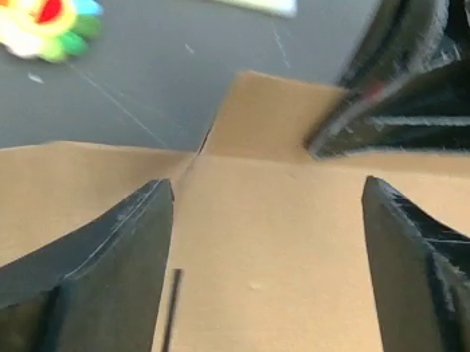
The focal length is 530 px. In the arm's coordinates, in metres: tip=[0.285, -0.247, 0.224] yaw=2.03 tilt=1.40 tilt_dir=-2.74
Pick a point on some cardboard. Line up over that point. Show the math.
Cardboard: pixel (269, 312)
Going straight down, the gripper lands at: (178, 292)
Gap right in the picture: about 0.051 m
Gap up in the picture: about -0.005 m
Picture right, in the arm's axes = (cos(yaw), sin(yaw)) = (cos(2.03), sin(2.03)) = (-0.443, 0.896)
Picture up, in the arm's axes = (-sin(yaw), cos(yaw)) = (-0.896, -0.443)
Move = gap right * picture right + gap up * picture up = 0.051 * (-0.443, 0.896) + (-0.005) * (-0.896, -0.443) = (-0.018, 0.048) m
New position = tip + move = (0.285, -0.247) + (-0.018, 0.048) = (0.267, -0.199) m
Length of the move = sqrt((-0.018)^2 + 0.048^2) = 0.051 m
Lined up before moving (within 0.02 m)? 0.051 >= 0.02, so no
